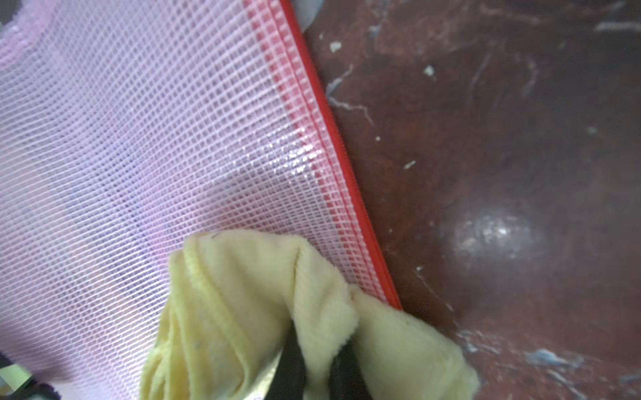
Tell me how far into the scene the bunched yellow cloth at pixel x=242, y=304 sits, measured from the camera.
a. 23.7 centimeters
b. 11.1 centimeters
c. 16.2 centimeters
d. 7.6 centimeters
d
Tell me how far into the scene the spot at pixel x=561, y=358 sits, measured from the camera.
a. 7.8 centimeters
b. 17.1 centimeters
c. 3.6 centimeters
a
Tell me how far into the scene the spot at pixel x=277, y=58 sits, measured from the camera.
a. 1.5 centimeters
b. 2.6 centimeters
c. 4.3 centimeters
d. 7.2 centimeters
d
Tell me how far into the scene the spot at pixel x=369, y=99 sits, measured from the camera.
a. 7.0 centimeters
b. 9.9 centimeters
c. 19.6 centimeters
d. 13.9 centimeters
a
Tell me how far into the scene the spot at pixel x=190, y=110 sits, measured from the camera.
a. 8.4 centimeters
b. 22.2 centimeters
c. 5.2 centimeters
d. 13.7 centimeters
a
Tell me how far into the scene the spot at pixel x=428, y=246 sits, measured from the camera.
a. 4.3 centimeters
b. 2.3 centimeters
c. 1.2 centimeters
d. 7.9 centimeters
d
